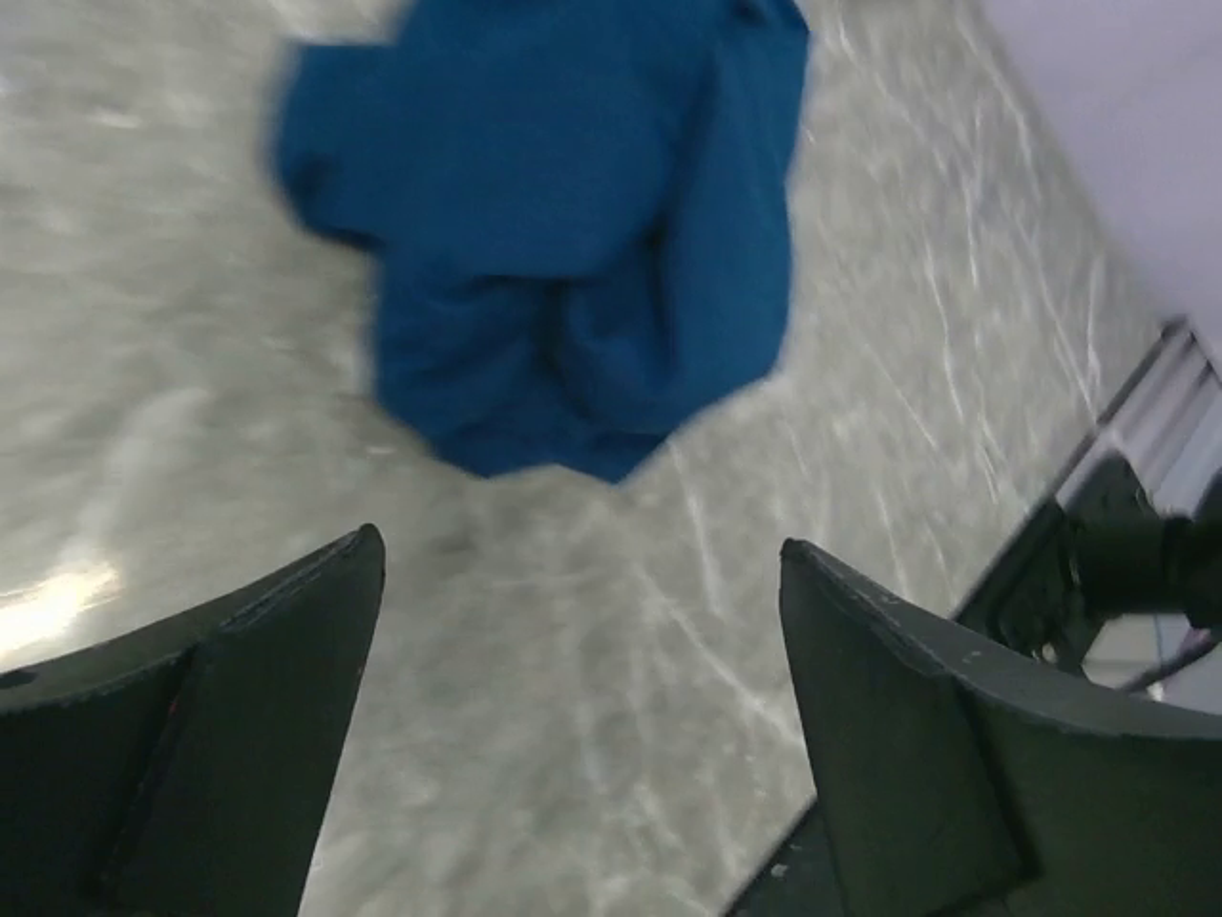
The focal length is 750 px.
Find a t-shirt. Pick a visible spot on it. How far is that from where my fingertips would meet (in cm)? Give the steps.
Where the fingertips would meet: at (578, 552), depth ≈ 14.9 cm
T-shirt: at (556, 251), depth ≈ 26.7 cm
Ahead = object depth - fingertip depth = 26.7 - 14.9 = 11.8 cm
Right of the fingertips ≈ -1.3 cm
Down from the fingertips ≈ -9.4 cm
Distance = sqrt(ahead^2 + right^2 + down^2) = sqrt(11.8^2 + (-1.3)^2 + (-9.4)^2) = 15.1 cm
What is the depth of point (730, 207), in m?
0.277
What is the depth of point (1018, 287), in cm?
52.7
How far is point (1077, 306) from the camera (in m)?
0.559
